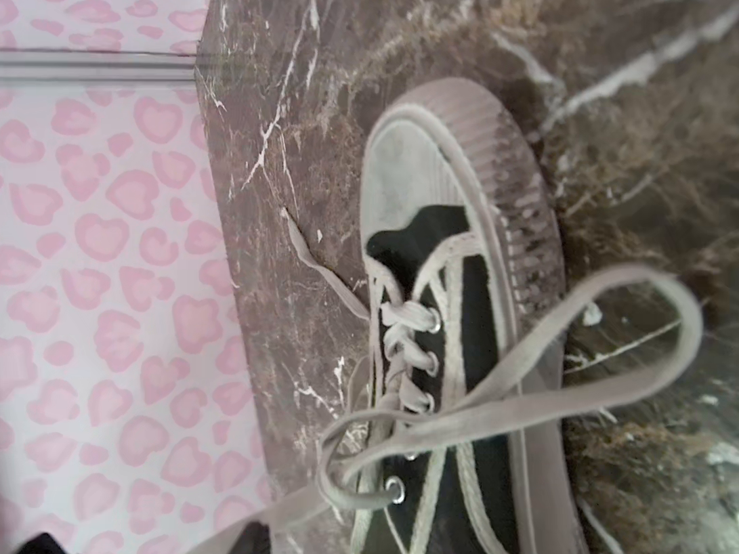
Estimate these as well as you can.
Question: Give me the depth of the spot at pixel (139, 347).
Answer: From the lens, the spot at pixel (139, 347) is about 27 inches away.

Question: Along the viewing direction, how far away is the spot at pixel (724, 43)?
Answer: The camera is separated from the spot at pixel (724, 43) by 5 inches.

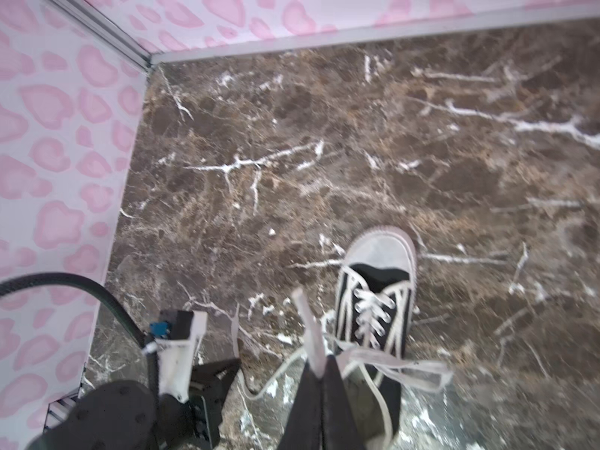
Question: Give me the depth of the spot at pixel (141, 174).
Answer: From the lens, the spot at pixel (141, 174) is about 22 inches away.

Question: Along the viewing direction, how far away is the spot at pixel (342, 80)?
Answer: The camera is separated from the spot at pixel (342, 80) by 15 inches.

